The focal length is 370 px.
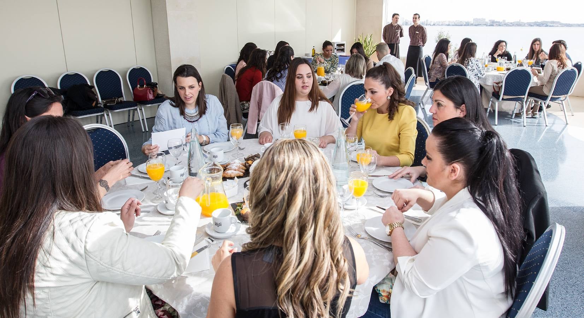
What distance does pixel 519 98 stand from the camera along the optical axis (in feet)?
20.3

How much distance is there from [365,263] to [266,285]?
326mm

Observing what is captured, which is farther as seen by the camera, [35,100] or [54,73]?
[54,73]

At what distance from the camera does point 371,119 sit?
2676 mm

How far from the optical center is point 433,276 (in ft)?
3.88

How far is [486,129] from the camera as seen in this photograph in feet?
5.55

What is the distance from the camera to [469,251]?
3.73 feet

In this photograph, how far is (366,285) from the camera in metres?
1.22

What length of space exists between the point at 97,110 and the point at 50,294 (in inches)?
180

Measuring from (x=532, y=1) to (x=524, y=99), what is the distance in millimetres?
5828

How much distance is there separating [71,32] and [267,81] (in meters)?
3.03

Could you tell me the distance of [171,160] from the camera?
2266 millimetres

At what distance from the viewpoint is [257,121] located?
4.70 metres

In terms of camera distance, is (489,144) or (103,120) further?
(103,120)

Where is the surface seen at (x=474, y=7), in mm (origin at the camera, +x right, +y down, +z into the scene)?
(5367, -4459, 10852)

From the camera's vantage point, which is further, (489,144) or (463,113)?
(463,113)

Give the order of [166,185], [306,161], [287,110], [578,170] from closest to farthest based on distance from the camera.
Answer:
[306,161] < [166,185] < [287,110] < [578,170]

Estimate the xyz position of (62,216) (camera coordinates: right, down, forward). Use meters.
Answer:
(-0.65, 0.16, 1.05)

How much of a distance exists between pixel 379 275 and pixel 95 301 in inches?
35.4

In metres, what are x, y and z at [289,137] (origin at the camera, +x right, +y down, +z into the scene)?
(-0.02, -0.14, 2.38)

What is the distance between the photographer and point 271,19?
26.7 ft

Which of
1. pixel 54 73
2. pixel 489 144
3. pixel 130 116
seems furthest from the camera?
pixel 130 116

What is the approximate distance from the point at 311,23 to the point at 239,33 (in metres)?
2.71
